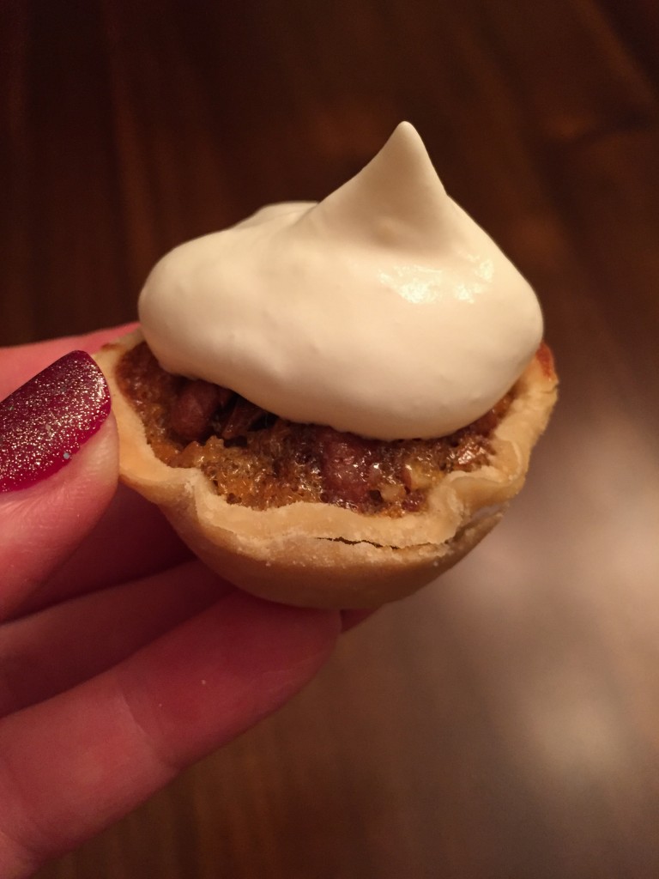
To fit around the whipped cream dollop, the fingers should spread 4.4 cm.
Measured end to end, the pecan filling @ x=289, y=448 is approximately 4.2 cm.
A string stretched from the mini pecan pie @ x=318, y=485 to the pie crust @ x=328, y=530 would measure 0.9 cm.
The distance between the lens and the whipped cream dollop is 12.5 cm.
